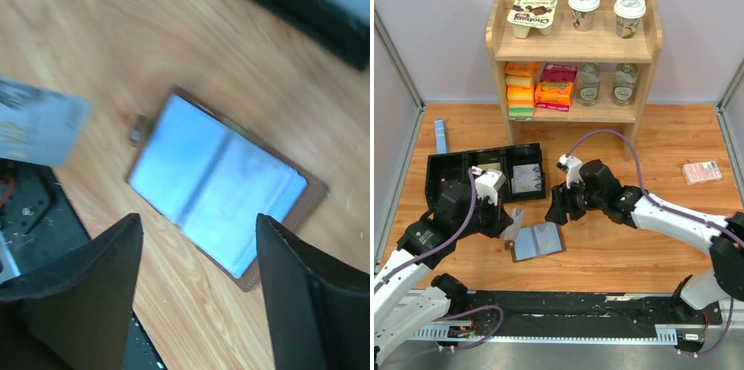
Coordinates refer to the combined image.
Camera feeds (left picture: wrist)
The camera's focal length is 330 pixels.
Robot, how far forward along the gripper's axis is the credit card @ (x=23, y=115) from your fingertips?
4.5 cm
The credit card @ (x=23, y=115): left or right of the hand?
Left
